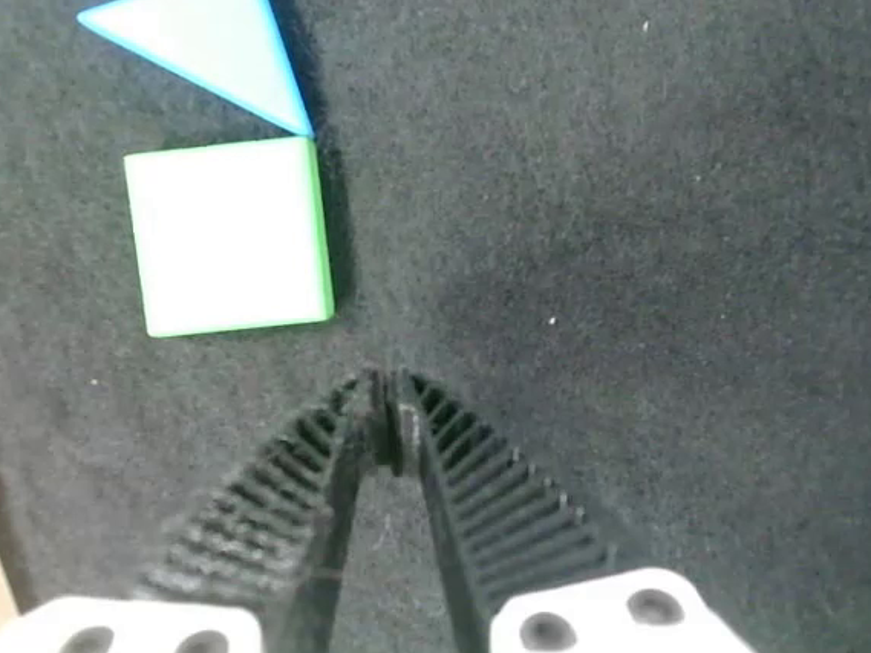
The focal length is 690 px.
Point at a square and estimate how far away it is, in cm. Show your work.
Position in the image: (228, 228)
Opposite edges: (136, 247), (324, 227)
Size in the image = sqrt((324 - 136)^2 + (247 - 227)^2) = 189 px
True size: about 3.6 cm
Depth = focal length * true size / size in the image = 690 * 3.6 / 189 = 13.1 cm
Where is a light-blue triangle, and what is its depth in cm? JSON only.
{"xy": [204, 26], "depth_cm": 12.8}
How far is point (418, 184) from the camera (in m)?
0.138
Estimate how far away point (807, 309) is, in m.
0.137
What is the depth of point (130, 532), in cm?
14.8
